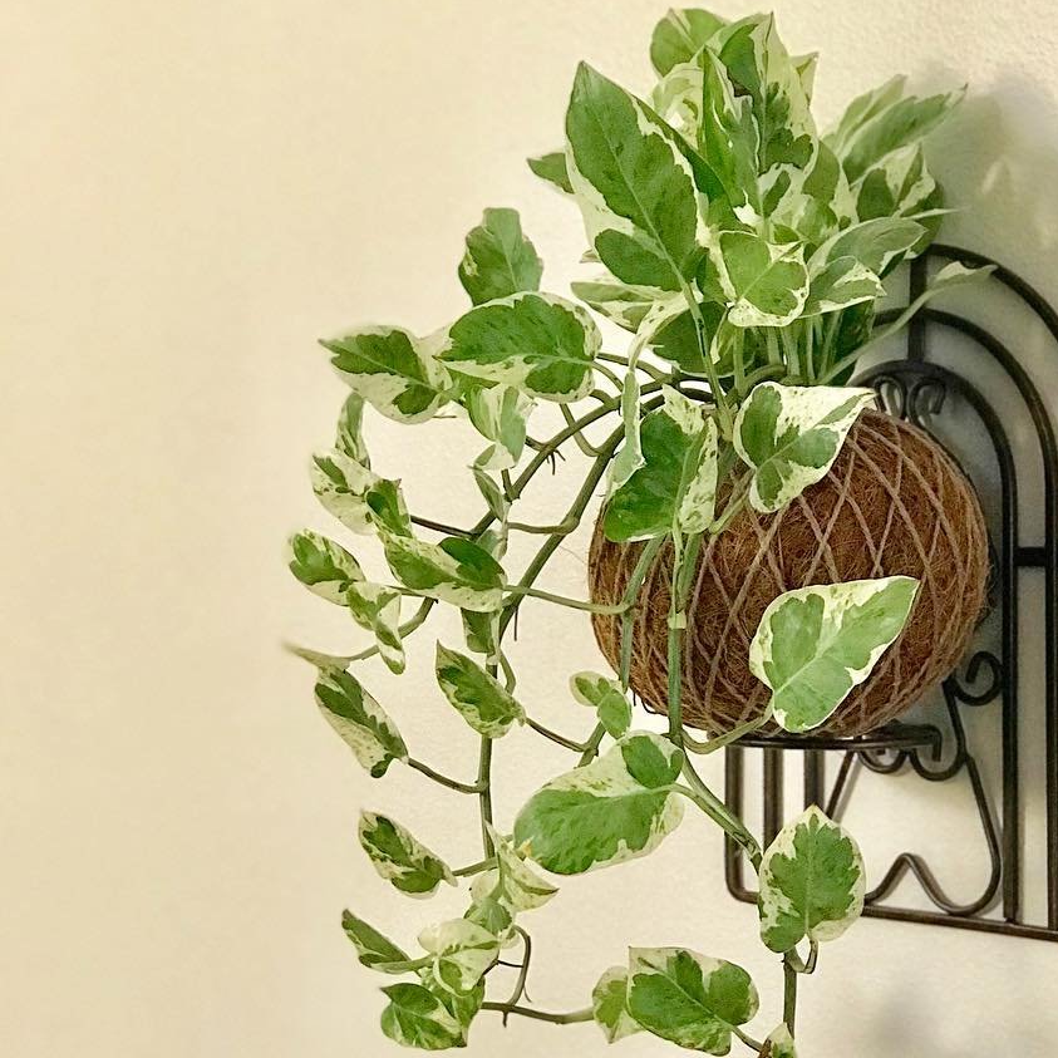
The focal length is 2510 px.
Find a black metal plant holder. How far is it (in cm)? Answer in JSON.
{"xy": [1004, 631], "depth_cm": 95.9}
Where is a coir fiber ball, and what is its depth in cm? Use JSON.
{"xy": [802, 550], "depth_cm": 85.0}
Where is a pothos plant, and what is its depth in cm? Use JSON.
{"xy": [665, 467], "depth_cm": 80.7}
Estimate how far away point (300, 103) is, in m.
1.176
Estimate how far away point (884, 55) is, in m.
0.978
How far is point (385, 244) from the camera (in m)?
1.148
